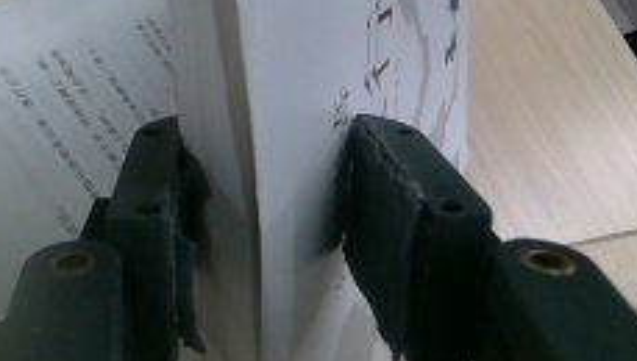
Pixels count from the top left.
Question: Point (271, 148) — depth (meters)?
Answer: The camera is 0.083 m from point (271, 148).

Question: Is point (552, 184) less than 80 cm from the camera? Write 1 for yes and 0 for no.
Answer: 1

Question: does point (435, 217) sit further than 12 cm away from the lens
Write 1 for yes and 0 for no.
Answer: 0

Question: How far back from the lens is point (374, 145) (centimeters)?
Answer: The camera is 9.5 cm from point (374, 145).

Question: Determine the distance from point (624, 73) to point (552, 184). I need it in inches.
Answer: Around 6.0 in, point to point.

